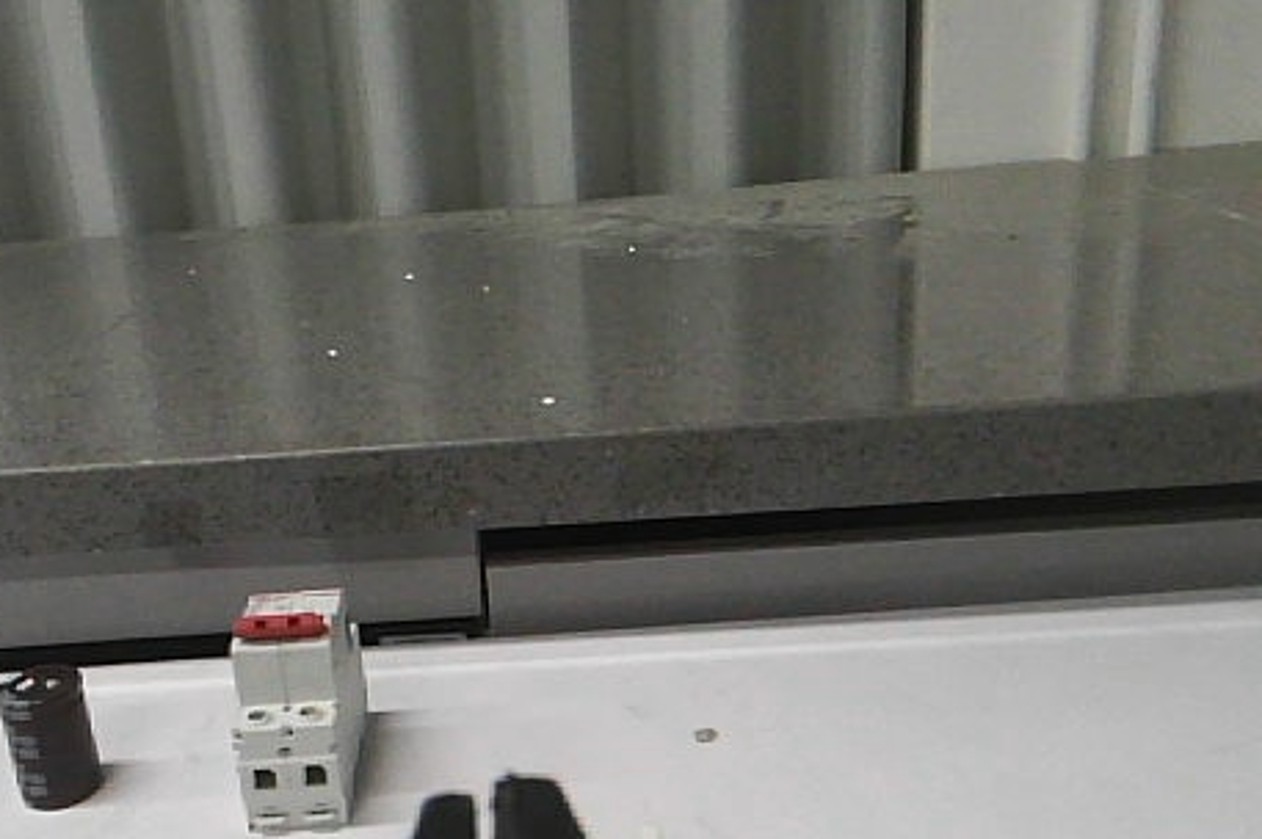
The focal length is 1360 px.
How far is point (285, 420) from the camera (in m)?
0.609
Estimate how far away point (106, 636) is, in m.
0.606
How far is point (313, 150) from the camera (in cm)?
113.7
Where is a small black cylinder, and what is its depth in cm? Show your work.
Position in the image: (42, 710)
Edge pixels: (34, 670), (67, 803)
Apparent span = √((67 - 34)² + (803 - 670)²) = 137 px
Physical span ≈ 5.2 cm
Distance from the camera = focal length · physical span / apparent span = 1360 · 5.2 / 137 = 51.6 cm
